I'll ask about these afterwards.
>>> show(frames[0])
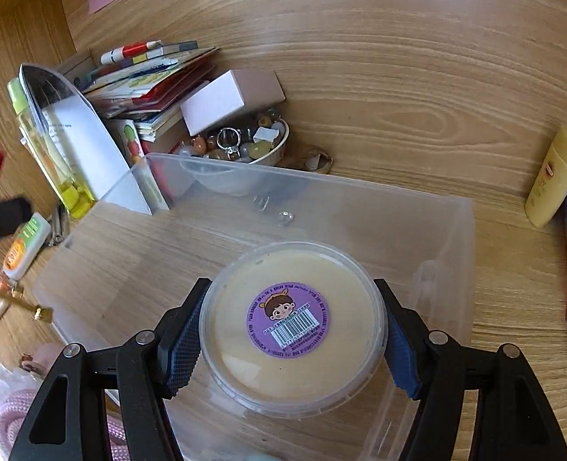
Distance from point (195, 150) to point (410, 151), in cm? ~21.1 cm.
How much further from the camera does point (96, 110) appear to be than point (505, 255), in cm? ~2.7 cm.
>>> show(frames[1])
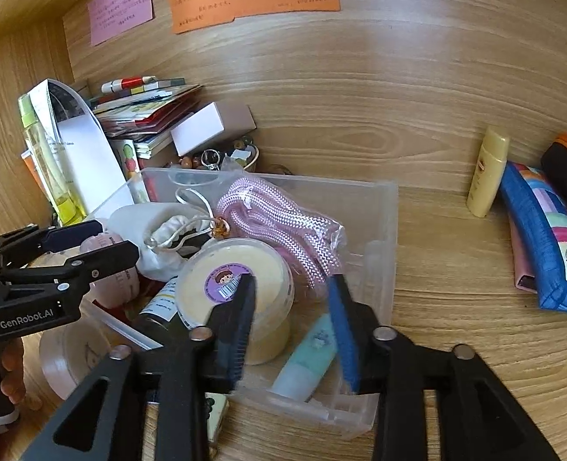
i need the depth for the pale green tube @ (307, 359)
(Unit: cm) ~15.5 cm.
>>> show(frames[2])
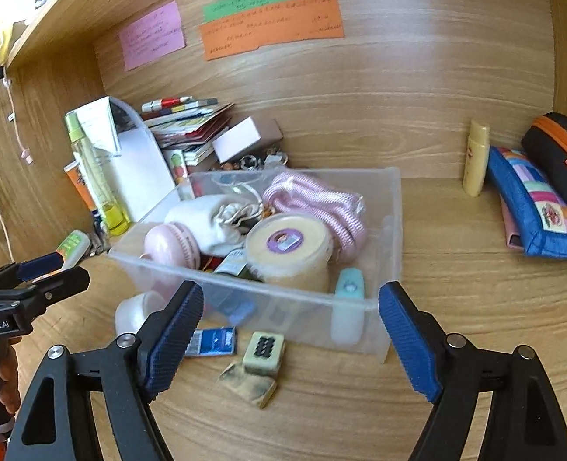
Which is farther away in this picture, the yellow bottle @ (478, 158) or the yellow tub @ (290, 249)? The yellow bottle.
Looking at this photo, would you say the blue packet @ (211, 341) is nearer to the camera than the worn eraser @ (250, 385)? No.
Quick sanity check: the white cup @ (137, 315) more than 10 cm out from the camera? Yes.
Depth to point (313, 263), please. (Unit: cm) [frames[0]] ~10.5 cm.
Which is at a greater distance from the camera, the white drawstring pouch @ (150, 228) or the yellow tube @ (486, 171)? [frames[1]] The yellow tube.
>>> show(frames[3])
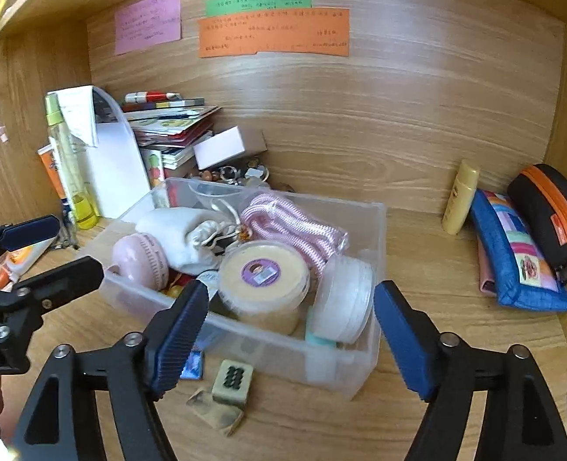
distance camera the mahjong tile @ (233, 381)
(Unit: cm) ~17.4 cm.
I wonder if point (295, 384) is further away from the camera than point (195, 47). No.
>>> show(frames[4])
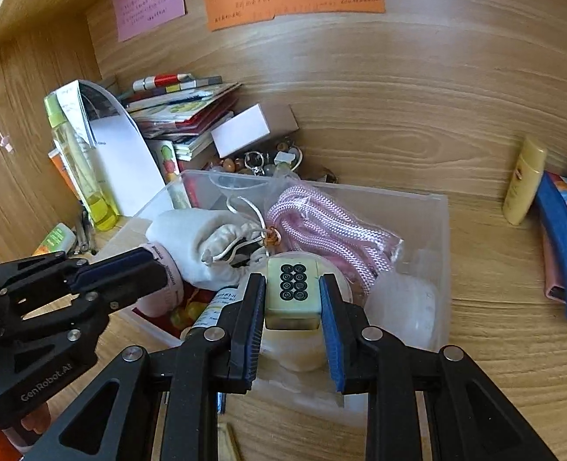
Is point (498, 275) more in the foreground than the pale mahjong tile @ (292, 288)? No.
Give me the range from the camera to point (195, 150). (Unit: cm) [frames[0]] ~23.4 cm.
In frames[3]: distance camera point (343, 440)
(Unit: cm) ~15.0 cm.
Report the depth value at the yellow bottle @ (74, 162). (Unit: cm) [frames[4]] ~27.8 cm.
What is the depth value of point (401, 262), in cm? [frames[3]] ~29.6 cm.
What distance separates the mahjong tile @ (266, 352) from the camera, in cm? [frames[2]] ~18.4 cm.
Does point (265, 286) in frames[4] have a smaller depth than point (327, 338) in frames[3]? Yes.
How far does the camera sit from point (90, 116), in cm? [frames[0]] ~18.8 cm.
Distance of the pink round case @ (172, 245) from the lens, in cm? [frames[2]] ~24.2 cm.
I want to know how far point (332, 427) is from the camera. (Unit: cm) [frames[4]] ~14.4 cm.
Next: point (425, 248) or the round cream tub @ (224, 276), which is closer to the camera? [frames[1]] The round cream tub @ (224, 276).
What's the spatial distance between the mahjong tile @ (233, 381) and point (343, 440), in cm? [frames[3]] ~9.4 cm.
